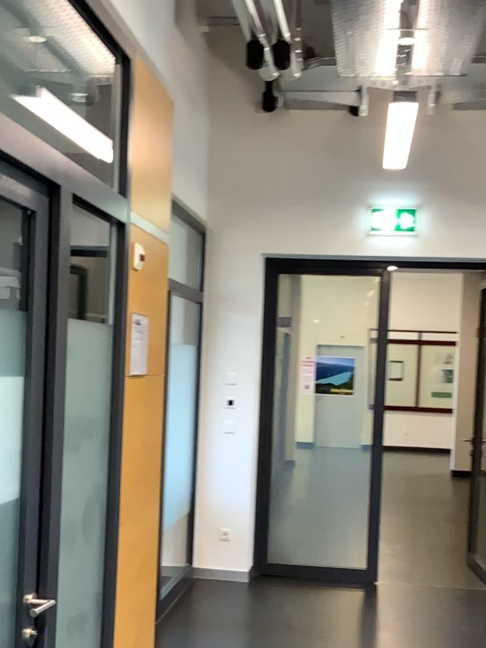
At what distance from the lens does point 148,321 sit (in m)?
3.16

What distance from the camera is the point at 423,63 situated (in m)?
4.90

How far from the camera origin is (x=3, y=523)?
6.93 feet

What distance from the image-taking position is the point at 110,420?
9.27 feet

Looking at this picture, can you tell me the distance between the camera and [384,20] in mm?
4231

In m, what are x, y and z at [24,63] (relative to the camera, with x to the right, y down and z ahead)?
(-0.80, -0.95, 3.45)

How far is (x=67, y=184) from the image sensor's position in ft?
7.82

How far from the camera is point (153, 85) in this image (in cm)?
321

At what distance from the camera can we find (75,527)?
2.66 metres

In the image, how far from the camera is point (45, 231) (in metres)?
2.29
